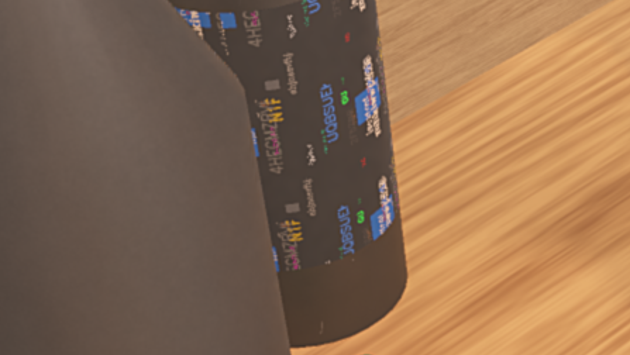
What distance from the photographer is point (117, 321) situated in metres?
0.336

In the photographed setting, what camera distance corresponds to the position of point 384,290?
65.4 centimetres

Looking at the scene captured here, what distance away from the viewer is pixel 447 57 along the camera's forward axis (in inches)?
85.04

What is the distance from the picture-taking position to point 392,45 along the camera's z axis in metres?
2.205

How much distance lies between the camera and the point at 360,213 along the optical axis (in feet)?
2.054

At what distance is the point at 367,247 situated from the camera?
0.636m
